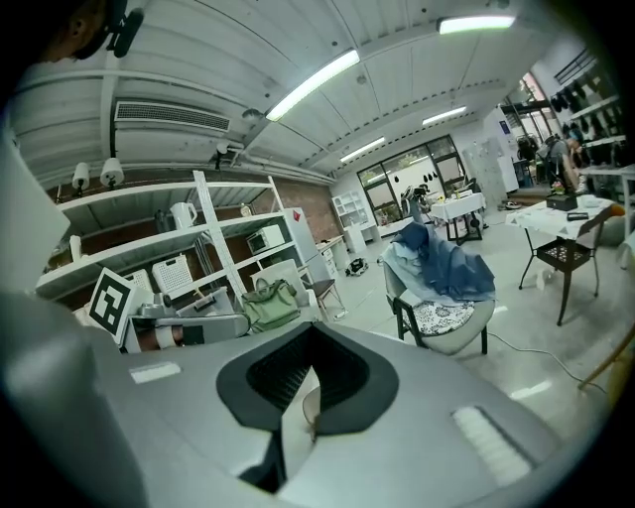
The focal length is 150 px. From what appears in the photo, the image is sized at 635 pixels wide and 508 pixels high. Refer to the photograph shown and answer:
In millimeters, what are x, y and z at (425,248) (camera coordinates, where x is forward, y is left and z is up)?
(679, -567, 9)

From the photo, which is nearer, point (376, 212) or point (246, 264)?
point (246, 264)

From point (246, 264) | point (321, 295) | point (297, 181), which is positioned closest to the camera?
point (246, 264)

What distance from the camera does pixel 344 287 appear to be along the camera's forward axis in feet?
7.852

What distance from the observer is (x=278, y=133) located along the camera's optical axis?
219.6 centimetres

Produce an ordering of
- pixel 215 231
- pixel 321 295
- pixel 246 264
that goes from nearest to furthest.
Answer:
pixel 215 231
pixel 246 264
pixel 321 295

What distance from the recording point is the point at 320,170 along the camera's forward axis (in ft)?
14.278

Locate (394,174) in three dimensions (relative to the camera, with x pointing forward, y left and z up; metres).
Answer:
(4.183, -2.512, 2.440)

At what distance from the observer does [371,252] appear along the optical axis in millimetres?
3733

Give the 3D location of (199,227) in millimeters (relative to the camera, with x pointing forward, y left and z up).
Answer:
(1080, 983, 191)

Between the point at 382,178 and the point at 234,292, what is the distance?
16.649 feet

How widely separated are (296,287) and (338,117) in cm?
299.8

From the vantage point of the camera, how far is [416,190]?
3142 millimetres

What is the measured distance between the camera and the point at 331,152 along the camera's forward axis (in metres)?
3.234

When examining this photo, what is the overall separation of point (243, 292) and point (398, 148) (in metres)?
5.372

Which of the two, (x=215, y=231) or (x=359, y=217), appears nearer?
(x=215, y=231)

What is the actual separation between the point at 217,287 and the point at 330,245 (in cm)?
204.4

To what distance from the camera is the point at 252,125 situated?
1.806 meters

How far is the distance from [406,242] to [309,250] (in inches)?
64.17

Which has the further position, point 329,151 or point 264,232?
point 329,151

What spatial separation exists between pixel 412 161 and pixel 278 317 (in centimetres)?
537.0

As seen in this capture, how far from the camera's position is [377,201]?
466.3cm

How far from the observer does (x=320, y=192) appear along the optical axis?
4.639m
